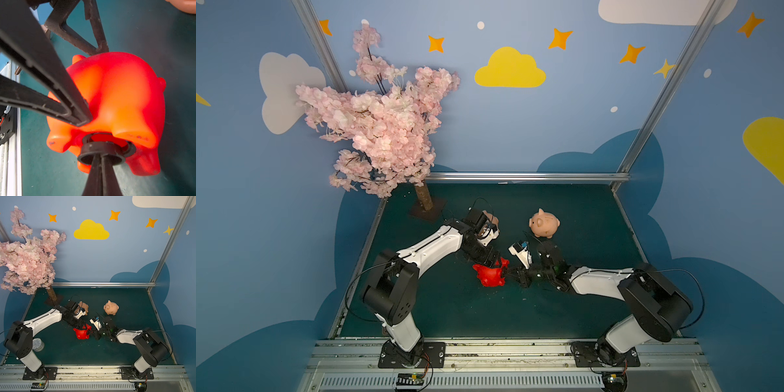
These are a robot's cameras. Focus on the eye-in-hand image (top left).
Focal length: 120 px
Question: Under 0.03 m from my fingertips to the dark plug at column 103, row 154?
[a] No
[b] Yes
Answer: b

